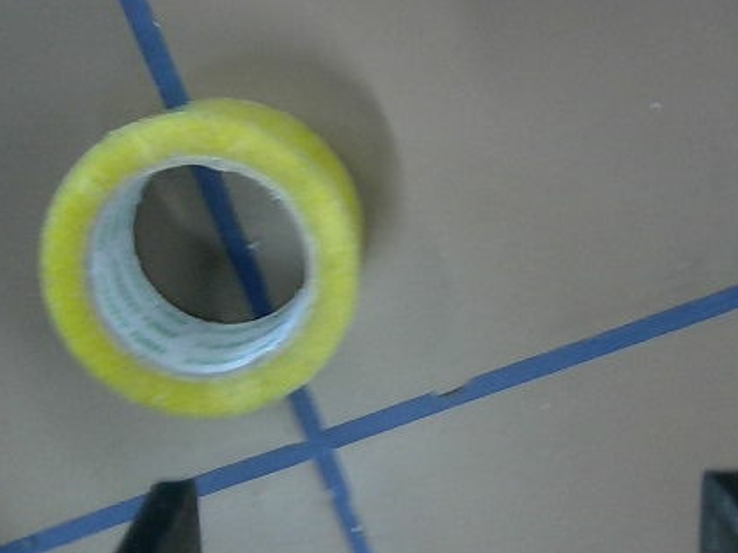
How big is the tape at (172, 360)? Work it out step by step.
Actual size ~ 11.0 cm
Edges: (41, 257), (359, 257)
Apparent size = 359 - 41 = 318 px
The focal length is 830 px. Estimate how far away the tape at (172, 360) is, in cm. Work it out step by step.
Depth = focal length * actual size / apparent size = 830 * 11.0 / 318 = 28.7 cm
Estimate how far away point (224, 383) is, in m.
0.30
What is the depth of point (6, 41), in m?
0.32
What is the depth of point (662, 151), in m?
0.33
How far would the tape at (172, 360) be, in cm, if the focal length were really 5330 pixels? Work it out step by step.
Depth = focal length * actual size / apparent size = 5330 * 11.0 / 318 = 184.4 cm
